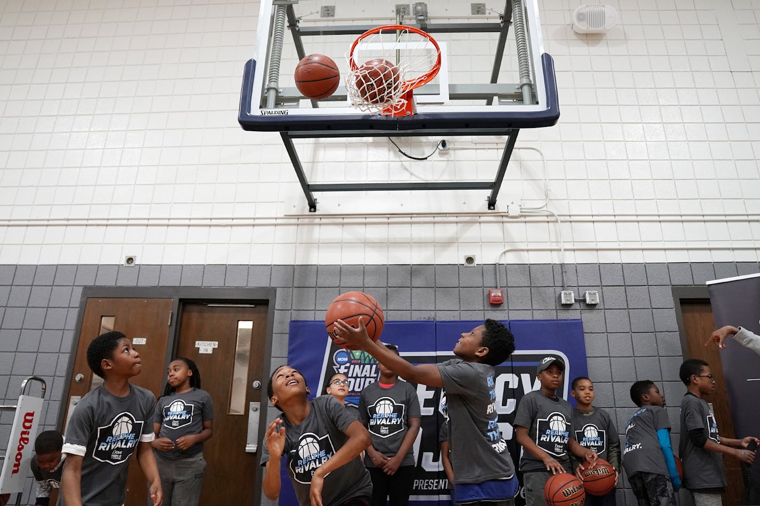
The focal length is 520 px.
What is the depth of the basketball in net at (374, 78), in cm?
365.4
